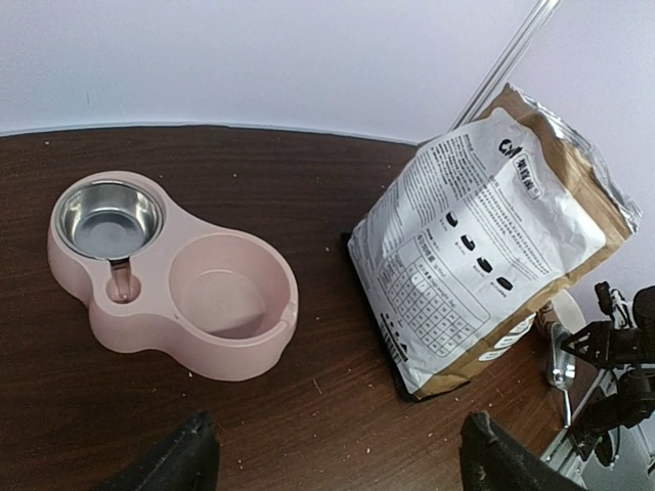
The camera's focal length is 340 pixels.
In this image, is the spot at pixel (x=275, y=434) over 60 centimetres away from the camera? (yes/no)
no
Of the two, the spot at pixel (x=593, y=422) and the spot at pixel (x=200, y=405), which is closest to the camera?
the spot at pixel (x=200, y=405)
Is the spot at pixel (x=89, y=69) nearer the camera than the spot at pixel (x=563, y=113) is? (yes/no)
yes
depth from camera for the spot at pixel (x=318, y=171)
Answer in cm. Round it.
58 centimetres
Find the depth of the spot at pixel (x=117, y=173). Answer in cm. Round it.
34 centimetres
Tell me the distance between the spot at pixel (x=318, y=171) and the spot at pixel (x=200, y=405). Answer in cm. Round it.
43 centimetres
